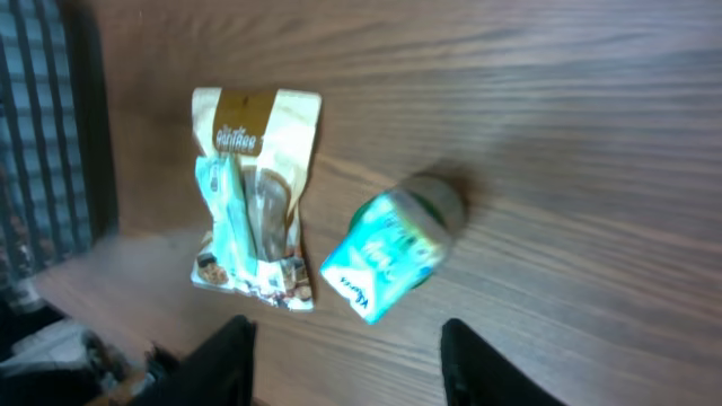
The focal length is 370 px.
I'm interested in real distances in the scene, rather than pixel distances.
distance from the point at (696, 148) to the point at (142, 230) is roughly 60.4 cm
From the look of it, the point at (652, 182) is 23.6 cm from the camera.
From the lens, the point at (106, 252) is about 58.9 cm away.
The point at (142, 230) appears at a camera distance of 52.4 cm.
